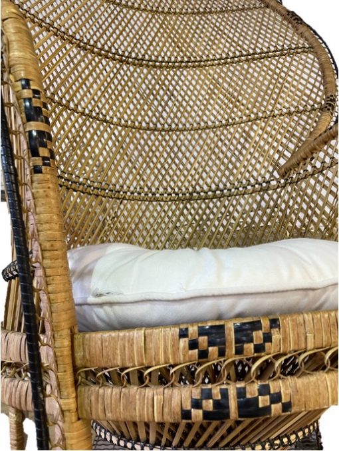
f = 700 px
Input: Not the pixel distance, the real one: how far is the white seat cushion located at (200, 282) from point (81, 199)? Tell me briefly.
Output: Best guess: 0.60 m.
Input: Can you measure point (314, 324) to point (58, 7)? Tell me briefly.
Output: About 0.98 m apart.
Input: Estimate the distance from the camera to the white seat cushion located at (200, 282). Tell me briefly.
Output: Looks like 1.09 m.
Input: How much distance separates the camera from point (314, 324)? Tell me briefly.
Output: Estimated at 1.09 m.
Input: How far off is point (58, 7) from whoever took this picture? Tell me briefly.
Output: Estimated at 1.63 m.
Input: Taking 2 m as the threshold, is point (13, 344) beyond it from the camera? (yes/no)
Output: No.
